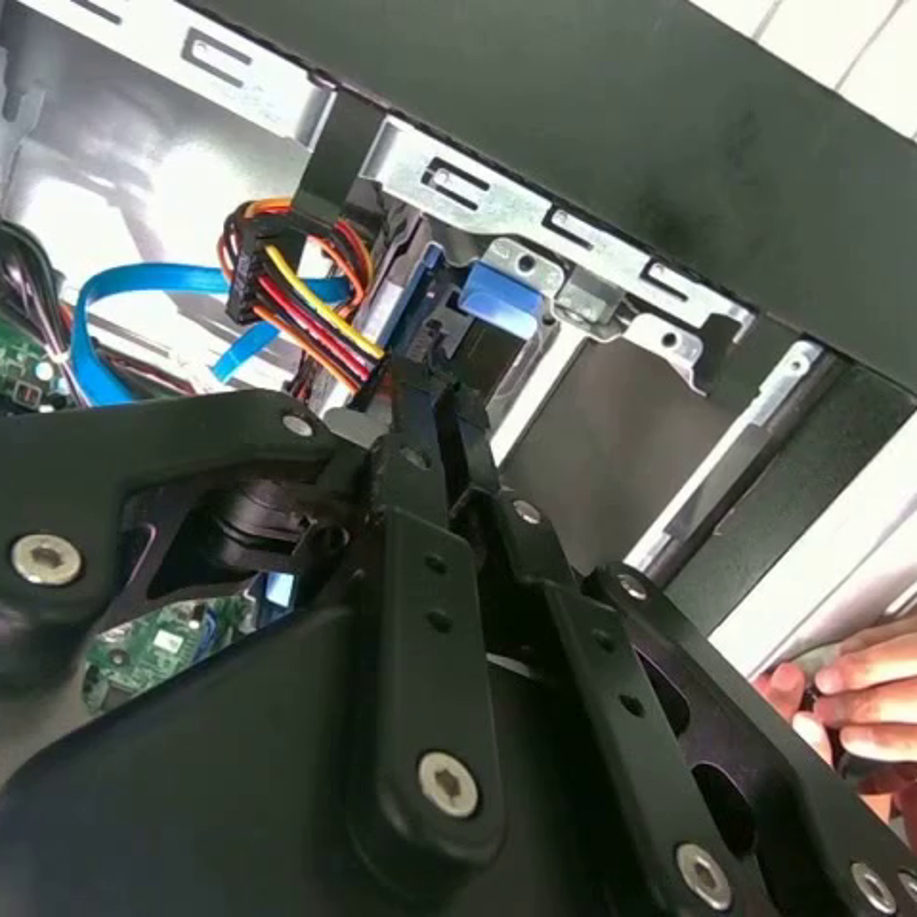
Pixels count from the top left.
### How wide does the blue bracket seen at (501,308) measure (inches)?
Roughly 0.4 inches

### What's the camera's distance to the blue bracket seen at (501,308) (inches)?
Roughly 6.2 inches

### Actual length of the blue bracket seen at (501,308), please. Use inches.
Roughly 0.7 inches

